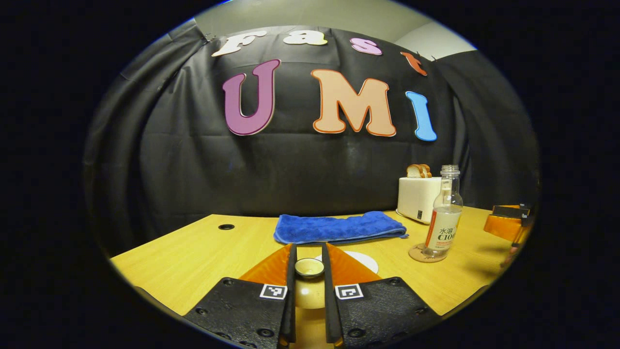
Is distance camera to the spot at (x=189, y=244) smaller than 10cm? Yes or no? no
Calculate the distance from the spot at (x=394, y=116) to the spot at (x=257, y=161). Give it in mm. ~576mm
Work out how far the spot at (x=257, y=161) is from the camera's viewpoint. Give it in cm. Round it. ~52cm
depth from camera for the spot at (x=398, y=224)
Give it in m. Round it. ~0.33m
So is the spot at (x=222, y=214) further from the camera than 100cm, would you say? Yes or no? no
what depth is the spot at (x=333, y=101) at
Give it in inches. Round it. ~19in
